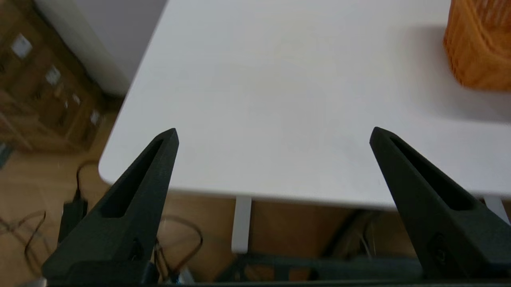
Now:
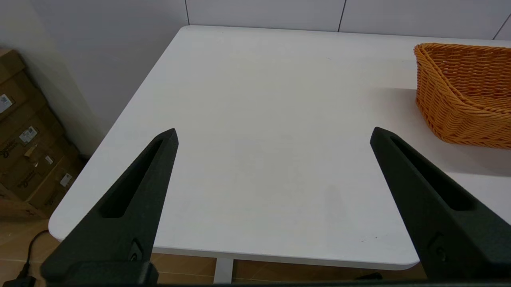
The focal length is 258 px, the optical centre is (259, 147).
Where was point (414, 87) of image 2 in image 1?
[444, 25]
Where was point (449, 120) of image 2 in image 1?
[472, 67]
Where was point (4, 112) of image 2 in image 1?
[28, 55]
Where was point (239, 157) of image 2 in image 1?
[256, 107]
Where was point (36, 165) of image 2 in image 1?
[66, 104]
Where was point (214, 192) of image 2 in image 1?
[235, 141]
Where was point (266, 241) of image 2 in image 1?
[281, 185]
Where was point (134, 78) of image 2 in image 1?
[144, 13]
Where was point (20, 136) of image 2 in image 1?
[47, 78]
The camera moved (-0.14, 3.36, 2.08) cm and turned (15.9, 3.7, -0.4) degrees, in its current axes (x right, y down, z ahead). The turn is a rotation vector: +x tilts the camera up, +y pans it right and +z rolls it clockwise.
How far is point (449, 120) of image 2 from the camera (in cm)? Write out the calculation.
Same point in image 1: (472, 67)
Lens distortion: small
With the camera's turn undone = (472, 67) rotated by (-15.9, -3.7, 0.4) degrees = (437, 144)
Shift in y = 144 - 120 = 24 px
Pixels from centre = 144 - 147 = -3 px
Depth = (focal length * move down - pixels from centre * move ahead) / shift = (258 * 3.36 - (-3) * 2.08) / 24 = (866.88 - (-6.24)) / 24 = 873.12 / 24 = 36.4 cm
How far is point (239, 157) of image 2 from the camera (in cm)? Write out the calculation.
Same point in image 1: (256, 107)
Lens distortion: small
With the camera's turn undone = (256, 107) rotated by (-15.9, -3.7, 0.4) degrees = (239, 179)
Shift in y = 179 - 157 = 22 px
Pixels from centre = 179 - 147 = 32 px
Depth = (focal length * move down - pixels from centre * move ahead) / shift = (258 * 3.36 - 32 * 2.08) / 22 = (866.88 - 66.56) / 22 = 800.32 / 22 = 36.4 cm
